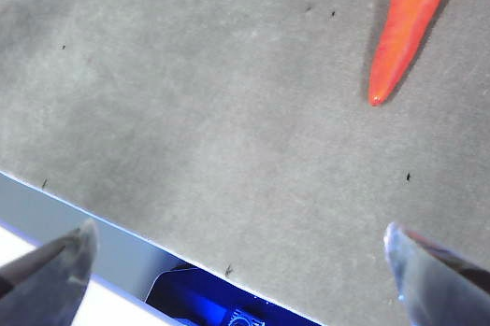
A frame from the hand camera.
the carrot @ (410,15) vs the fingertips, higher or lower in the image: Higher.
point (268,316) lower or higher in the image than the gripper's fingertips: Lower.
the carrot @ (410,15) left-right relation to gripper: Right.
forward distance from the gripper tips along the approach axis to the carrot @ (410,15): 0.24 meters.
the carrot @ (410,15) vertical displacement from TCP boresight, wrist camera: Up: 0.05 meters.
